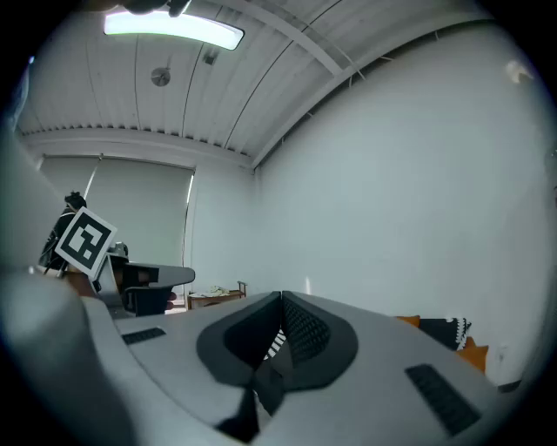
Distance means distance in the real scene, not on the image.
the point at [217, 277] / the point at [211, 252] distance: 0.35 m.
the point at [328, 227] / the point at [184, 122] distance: 2.31 m.
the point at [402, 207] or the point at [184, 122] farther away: The point at [184, 122].
